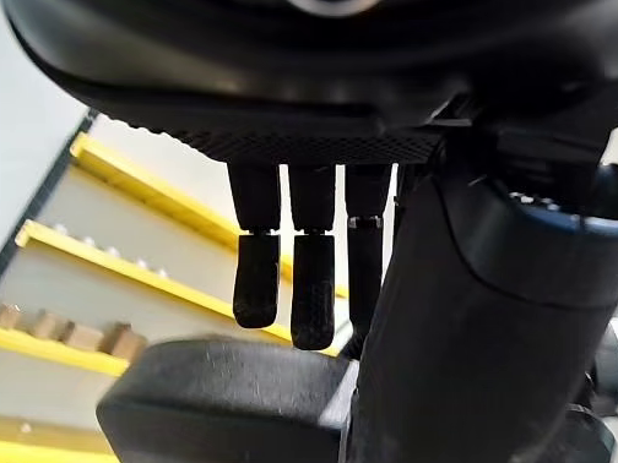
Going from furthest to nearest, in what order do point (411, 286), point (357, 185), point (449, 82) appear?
point (357, 185)
point (411, 286)
point (449, 82)

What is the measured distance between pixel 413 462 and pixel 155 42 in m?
0.098

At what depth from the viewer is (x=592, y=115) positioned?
0.184ft

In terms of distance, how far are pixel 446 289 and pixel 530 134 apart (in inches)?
1.23

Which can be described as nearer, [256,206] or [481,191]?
[481,191]

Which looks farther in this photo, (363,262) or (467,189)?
(363,262)

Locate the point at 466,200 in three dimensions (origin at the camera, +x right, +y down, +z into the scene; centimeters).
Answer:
(2.8, -0.5, 6.5)

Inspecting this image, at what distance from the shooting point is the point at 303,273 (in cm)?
16.2

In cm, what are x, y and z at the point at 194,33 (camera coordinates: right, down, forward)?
(-1.6, -2.7, 5.3)

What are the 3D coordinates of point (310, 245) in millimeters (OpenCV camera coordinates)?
(0, 7, 162)

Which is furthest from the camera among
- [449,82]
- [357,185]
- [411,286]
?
[357,185]

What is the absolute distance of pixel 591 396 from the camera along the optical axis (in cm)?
20.7

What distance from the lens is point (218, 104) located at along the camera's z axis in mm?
61

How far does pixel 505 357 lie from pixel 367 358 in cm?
3.5

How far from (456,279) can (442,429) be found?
0.120 ft

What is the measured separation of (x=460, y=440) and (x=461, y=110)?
70 mm

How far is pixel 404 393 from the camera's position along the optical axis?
0.081m

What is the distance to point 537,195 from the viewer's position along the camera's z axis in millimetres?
61

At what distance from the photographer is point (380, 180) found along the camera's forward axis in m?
0.142

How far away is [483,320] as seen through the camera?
67 mm

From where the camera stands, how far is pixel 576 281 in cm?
6.0

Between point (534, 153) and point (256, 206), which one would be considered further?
point (256, 206)
